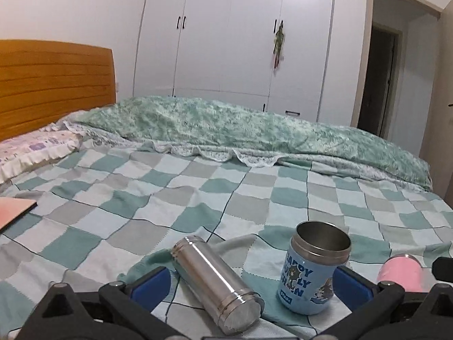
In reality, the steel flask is sixty-one millimetres wide.
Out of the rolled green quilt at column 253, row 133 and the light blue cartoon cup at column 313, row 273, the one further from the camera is the rolled green quilt.
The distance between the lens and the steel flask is three hundred three millimetres.
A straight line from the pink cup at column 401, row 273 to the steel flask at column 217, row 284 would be two hundred fifty-nine millimetres long.
